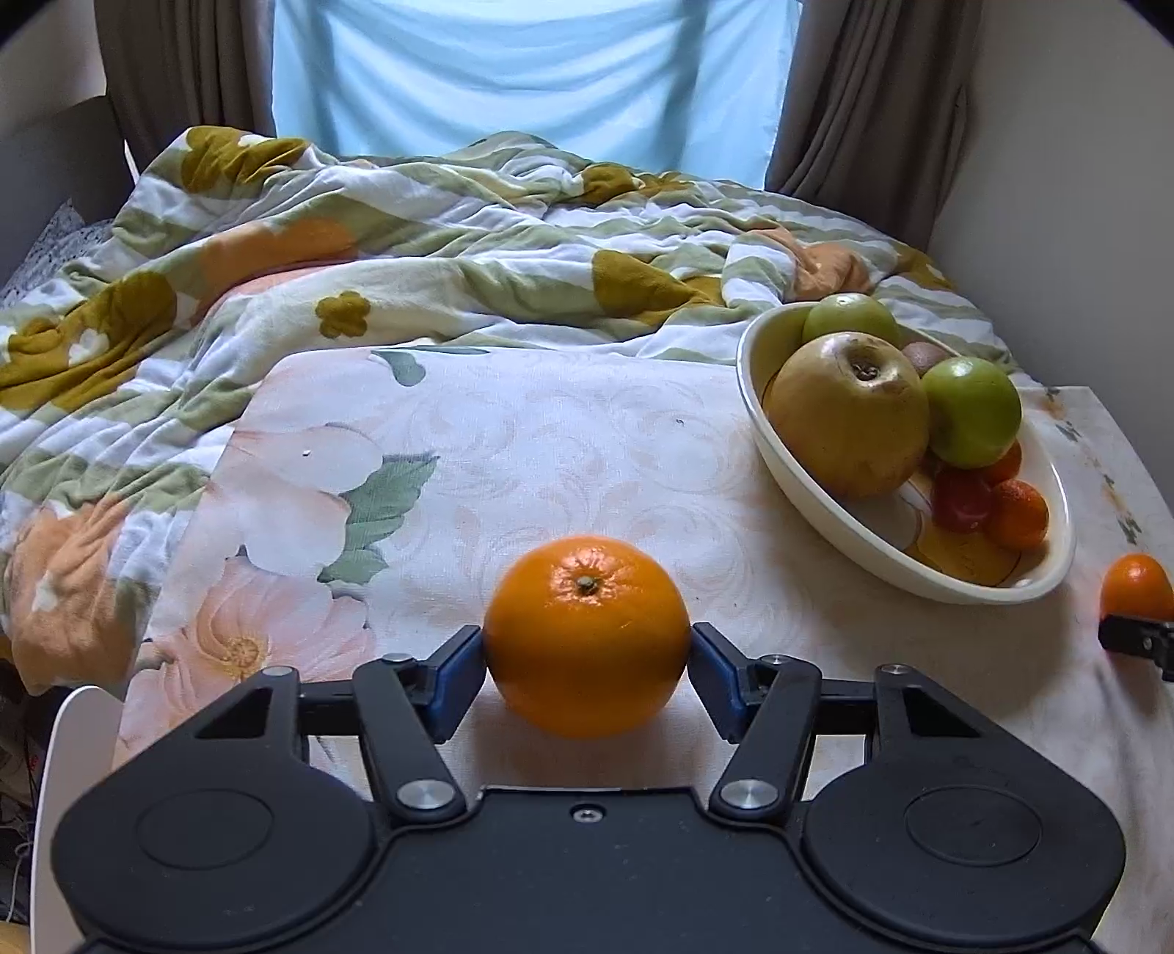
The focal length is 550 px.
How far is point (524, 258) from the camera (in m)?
0.632
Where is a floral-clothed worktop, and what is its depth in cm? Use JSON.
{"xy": [558, 456], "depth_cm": 22.9}
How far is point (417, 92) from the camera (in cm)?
101.6
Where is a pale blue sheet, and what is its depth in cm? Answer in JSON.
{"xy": [514, 74], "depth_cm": 100.9}
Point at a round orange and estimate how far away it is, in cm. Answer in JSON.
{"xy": [588, 635], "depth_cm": 12.4}
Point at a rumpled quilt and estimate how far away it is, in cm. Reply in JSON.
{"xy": [412, 243], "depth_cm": 67.9}
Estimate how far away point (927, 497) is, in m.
0.229
